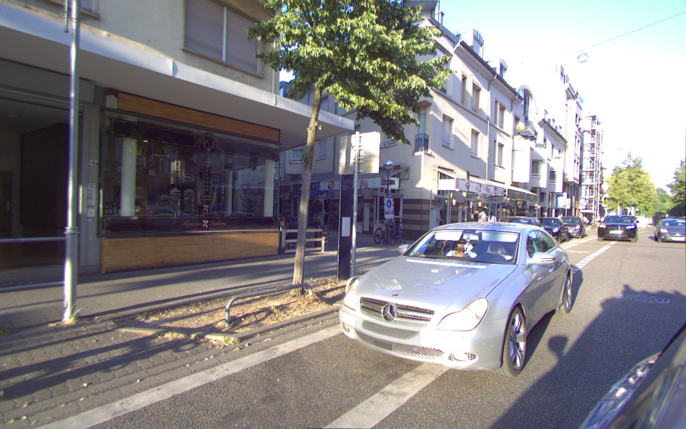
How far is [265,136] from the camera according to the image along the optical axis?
10136 mm

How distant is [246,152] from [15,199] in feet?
23.3

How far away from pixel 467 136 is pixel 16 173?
20394mm

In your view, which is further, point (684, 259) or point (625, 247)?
point (625, 247)

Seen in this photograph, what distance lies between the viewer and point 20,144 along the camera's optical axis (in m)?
10.5

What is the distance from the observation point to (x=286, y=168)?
93.3ft

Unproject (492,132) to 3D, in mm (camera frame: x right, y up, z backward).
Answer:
(10561, 5152, -24244)

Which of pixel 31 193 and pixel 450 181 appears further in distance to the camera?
pixel 450 181

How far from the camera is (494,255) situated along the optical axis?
4.44 metres

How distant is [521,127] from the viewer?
28.2m

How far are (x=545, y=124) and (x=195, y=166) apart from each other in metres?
33.4

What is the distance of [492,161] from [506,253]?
2161 cm

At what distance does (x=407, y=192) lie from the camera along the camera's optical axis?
59.7 ft

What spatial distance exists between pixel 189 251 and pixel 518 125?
28.2m

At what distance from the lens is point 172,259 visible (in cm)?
822

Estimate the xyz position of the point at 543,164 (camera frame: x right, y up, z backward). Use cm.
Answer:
(1930, 415, -3339)

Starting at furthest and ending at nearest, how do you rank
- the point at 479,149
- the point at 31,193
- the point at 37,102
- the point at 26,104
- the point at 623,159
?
1. the point at 623,159
2. the point at 479,149
3. the point at 31,193
4. the point at 26,104
5. the point at 37,102

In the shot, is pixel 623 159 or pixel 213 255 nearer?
pixel 213 255

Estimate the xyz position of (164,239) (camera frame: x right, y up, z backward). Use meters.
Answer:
(-3.96, -0.63, -8.08)

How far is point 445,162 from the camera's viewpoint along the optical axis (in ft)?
62.2

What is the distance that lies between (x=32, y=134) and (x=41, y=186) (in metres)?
2.33

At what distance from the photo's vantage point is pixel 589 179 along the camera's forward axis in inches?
2188

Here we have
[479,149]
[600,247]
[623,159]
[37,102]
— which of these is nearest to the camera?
[37,102]
